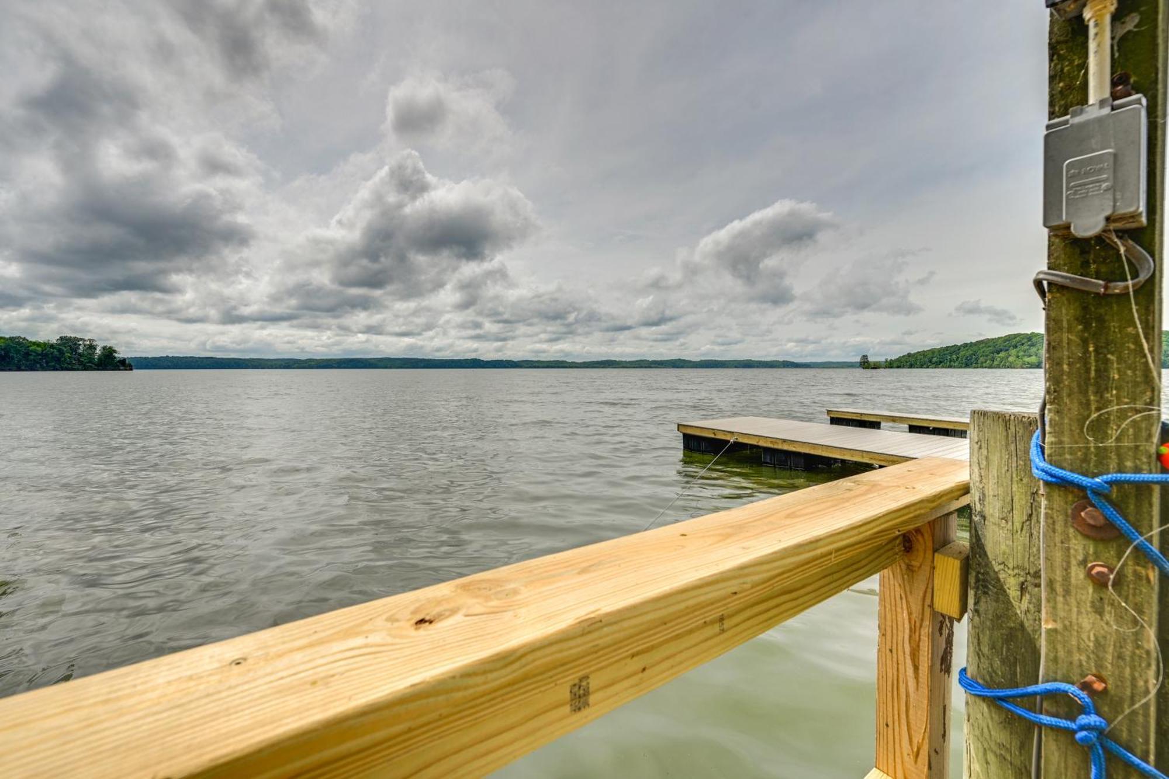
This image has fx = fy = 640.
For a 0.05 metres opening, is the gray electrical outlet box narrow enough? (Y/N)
N
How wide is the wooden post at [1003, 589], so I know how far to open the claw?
around 0.081 metres
